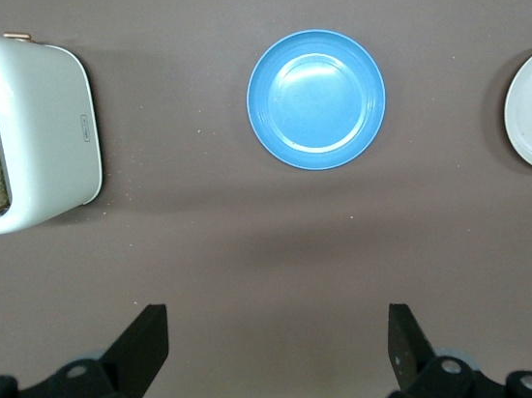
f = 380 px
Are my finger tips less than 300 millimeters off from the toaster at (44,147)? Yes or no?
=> No
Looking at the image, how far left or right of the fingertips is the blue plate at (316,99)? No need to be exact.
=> It comes to 3 centimeters right.
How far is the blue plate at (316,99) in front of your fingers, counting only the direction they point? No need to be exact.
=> Looks like 40 centimeters.
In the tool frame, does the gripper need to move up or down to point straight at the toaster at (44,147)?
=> Move the gripper up.
